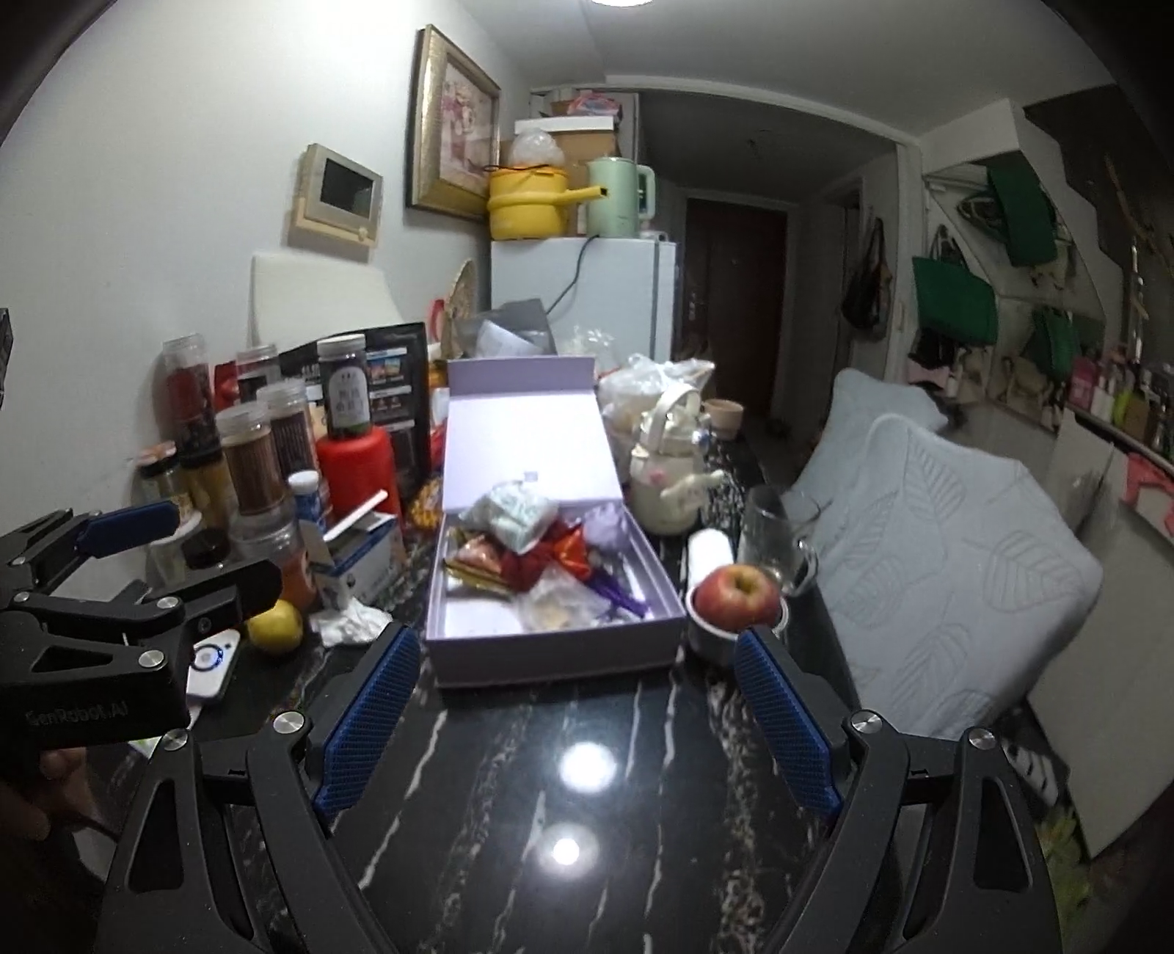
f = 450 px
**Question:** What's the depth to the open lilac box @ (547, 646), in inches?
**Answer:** Somewhere near 14.2 inches.

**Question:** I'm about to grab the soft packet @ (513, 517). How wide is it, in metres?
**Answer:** Looks like 0.079 metres.

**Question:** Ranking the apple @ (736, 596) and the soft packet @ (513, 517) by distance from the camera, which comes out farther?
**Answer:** The soft packet lies farther out.

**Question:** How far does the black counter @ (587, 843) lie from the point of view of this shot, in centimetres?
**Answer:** About 24.0 centimetres from the camera.

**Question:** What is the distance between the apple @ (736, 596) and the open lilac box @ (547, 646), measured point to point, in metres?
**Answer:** Looks like 0.165 metres.

